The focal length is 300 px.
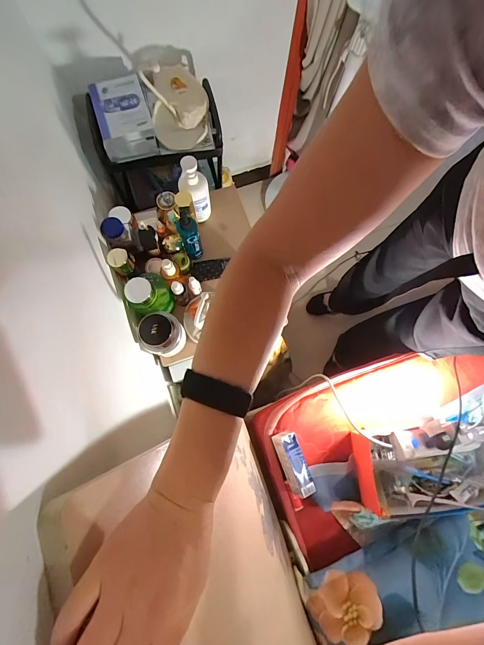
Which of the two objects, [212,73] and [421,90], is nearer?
[421,90]

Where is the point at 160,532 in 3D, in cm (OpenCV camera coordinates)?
(-6.1, 15.6, 22.1)

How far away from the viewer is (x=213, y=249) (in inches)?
32.72

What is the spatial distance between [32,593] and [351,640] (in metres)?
0.625

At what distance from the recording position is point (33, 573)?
0.207 m

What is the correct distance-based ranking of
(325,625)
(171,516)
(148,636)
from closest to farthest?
1. (148,636)
2. (171,516)
3. (325,625)

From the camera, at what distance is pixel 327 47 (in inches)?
30.53

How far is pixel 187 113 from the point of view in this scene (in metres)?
0.727

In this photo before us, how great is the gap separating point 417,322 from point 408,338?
5.7 cm

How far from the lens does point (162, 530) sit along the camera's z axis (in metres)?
0.222

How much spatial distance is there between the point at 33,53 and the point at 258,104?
63.2 centimetres

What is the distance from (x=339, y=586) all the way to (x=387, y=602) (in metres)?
0.085

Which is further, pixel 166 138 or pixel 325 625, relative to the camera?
pixel 166 138

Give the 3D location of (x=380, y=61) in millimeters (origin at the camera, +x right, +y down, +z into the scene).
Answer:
(81, -153, 175)

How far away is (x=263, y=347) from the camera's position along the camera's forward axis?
27.8cm

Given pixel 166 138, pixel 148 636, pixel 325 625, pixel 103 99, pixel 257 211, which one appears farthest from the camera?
pixel 257 211

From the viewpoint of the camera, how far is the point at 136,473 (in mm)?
283

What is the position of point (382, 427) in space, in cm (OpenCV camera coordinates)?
(34.4, 25.7, 72.6)

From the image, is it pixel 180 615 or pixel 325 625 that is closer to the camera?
pixel 180 615

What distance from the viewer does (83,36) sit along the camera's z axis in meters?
0.654

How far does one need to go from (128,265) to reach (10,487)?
0.539 meters

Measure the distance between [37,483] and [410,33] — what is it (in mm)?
385

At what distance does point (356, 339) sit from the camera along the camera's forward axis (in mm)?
1122
